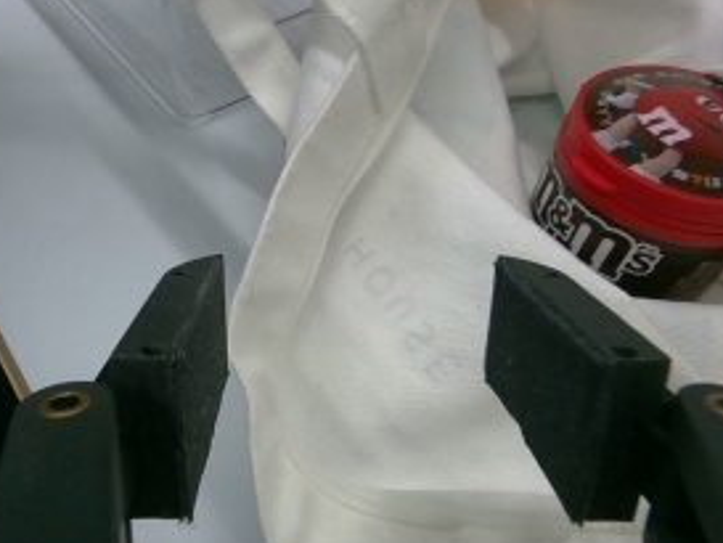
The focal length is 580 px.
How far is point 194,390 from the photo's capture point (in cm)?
7.9

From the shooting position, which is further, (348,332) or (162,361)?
(348,332)

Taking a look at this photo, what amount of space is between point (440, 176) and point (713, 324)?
8.8cm

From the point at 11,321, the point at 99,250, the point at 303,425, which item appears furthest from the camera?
the point at 99,250

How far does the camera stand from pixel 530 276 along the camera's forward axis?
0.10m

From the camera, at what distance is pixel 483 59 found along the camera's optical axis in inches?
8.77

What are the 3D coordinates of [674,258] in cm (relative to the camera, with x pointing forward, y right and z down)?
(17.2, 8.8, -0.4)

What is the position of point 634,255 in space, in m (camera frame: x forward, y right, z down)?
(0.175, 0.079, -0.005)

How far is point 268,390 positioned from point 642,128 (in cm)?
13.0

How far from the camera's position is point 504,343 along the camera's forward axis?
0.325 ft

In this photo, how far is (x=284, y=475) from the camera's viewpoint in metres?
0.16

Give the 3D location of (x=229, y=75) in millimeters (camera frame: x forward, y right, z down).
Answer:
(294, -70, -103)

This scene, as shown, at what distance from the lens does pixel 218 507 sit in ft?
0.55

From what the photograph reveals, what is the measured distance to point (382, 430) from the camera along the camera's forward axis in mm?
164

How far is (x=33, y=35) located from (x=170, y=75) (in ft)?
0.32

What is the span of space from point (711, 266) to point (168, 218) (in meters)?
0.19

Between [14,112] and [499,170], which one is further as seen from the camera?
[14,112]

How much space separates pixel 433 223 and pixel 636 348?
104mm

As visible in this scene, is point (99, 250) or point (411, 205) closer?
point (411, 205)

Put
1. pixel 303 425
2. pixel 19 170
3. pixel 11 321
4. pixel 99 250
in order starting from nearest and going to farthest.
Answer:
pixel 303 425, pixel 11 321, pixel 99 250, pixel 19 170

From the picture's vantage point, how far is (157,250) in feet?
0.73

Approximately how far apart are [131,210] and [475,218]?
0.14 metres

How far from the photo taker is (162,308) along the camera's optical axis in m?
0.08
